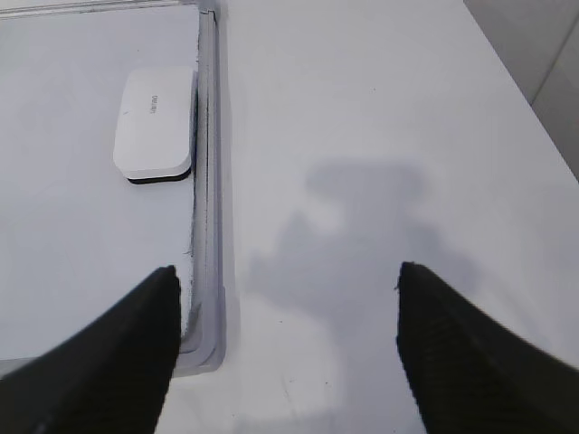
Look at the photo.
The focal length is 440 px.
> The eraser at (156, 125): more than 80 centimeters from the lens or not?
no
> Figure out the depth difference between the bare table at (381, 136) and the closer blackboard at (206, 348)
13.2 centimeters
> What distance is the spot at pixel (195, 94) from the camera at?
44.2 centimeters
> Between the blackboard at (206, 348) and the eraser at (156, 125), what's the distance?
19.1 centimeters
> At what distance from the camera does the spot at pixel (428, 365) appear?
9.9 centimeters
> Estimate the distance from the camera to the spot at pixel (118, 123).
37.9 centimeters
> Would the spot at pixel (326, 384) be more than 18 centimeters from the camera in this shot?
yes
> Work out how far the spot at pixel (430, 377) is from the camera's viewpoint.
9.8 centimeters
